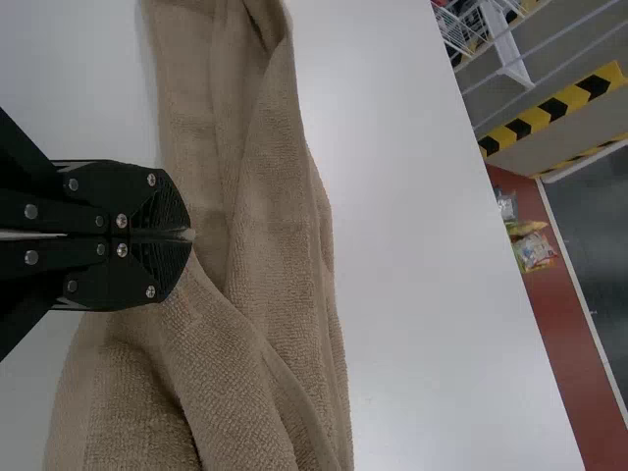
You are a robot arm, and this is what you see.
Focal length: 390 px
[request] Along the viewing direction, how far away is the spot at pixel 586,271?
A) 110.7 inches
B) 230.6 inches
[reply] A
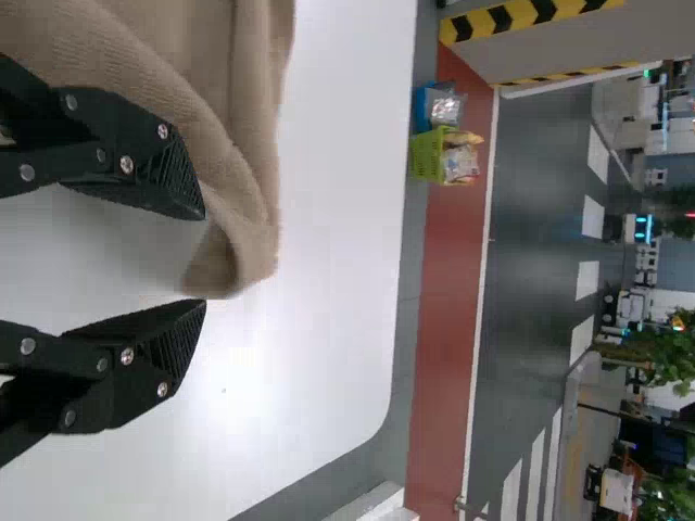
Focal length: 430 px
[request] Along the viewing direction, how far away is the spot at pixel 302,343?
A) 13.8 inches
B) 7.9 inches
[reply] A
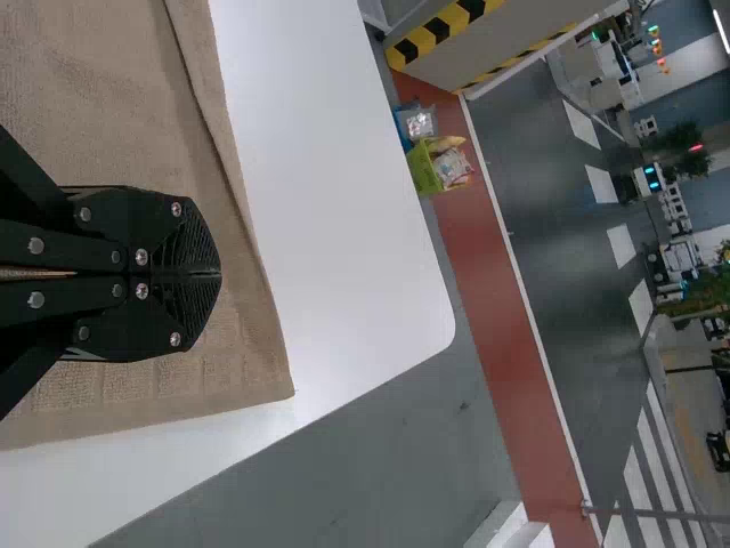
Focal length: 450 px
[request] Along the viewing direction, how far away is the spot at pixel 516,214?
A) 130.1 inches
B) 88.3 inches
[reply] A
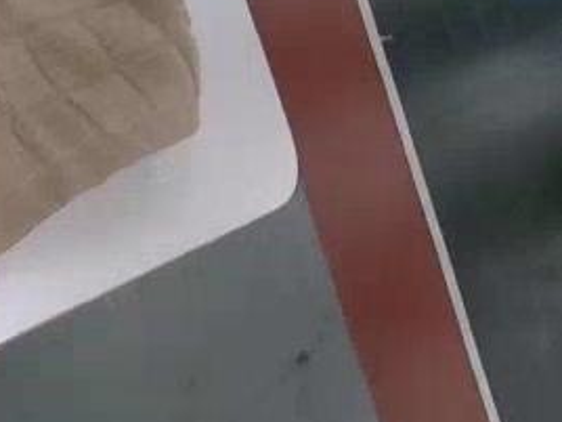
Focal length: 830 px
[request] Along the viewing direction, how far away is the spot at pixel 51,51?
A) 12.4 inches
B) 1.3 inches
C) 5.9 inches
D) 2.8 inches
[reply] A
